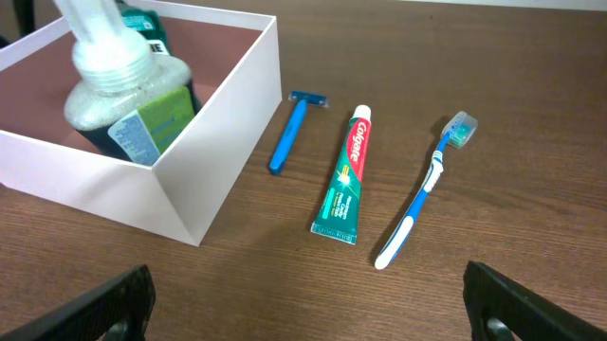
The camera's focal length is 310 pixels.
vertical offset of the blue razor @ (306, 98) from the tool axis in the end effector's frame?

Up 0.1 cm

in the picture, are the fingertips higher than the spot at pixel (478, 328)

Yes

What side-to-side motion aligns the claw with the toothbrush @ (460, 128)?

Right 15.3 cm

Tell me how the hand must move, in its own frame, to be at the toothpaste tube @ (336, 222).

Right 2.6 cm, down 6.3 cm and forward 12.6 cm

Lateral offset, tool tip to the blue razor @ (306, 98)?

Right 0.5 cm

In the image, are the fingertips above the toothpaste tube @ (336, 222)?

No

